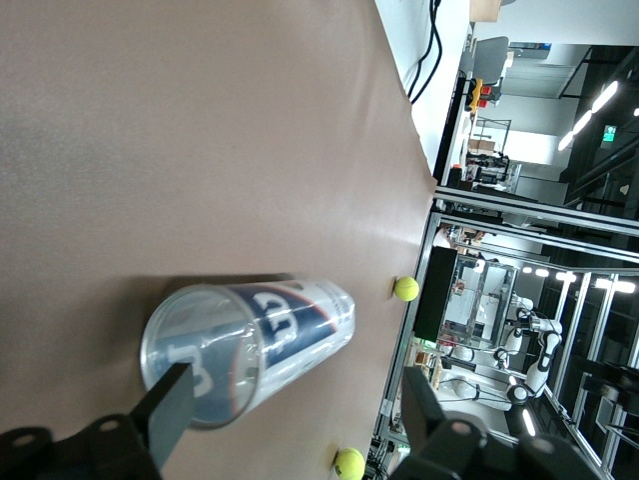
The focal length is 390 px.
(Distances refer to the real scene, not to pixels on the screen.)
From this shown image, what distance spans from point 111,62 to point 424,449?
7.16 inches

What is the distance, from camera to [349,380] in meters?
0.782

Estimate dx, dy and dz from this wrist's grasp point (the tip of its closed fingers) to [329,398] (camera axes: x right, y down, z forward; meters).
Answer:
(0.023, 0.200, 0.493)

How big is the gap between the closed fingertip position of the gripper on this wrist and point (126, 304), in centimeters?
10.0

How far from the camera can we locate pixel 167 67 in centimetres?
18.7

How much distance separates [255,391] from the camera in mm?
213

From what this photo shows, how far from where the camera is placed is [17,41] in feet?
0.420

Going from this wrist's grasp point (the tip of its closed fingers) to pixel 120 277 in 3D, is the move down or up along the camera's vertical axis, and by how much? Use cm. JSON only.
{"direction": "up", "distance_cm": 4.6}

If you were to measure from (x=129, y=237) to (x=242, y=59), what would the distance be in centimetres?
13.1

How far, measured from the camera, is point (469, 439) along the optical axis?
0.334 feet

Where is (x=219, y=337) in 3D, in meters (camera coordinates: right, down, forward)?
(-0.058, 0.052, 0.216)

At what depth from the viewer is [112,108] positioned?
6.49 inches

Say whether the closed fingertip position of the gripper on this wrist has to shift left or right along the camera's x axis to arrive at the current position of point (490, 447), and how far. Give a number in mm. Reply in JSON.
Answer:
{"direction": "right", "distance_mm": 56}

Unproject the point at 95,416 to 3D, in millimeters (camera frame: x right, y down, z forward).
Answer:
(-114, 86, 193)

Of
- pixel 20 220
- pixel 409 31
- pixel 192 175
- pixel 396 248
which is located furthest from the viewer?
pixel 396 248

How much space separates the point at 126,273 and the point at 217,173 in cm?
8.4

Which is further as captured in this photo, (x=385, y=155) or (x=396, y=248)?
(x=396, y=248)

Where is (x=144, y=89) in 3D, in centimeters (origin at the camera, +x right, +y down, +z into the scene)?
(-8.3, -7.2, 17.8)

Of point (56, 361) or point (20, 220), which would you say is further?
point (56, 361)

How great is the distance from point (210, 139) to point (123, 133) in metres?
0.061

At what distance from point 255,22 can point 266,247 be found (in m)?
0.164

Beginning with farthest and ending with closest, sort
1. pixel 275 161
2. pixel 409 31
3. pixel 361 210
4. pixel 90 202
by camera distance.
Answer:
pixel 409 31
pixel 361 210
pixel 275 161
pixel 90 202

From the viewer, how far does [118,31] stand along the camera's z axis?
6.29 inches

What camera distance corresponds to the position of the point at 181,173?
0.696 feet

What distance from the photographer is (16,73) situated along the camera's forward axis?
13.0cm

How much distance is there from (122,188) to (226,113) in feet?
0.284

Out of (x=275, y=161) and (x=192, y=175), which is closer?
(x=192, y=175)
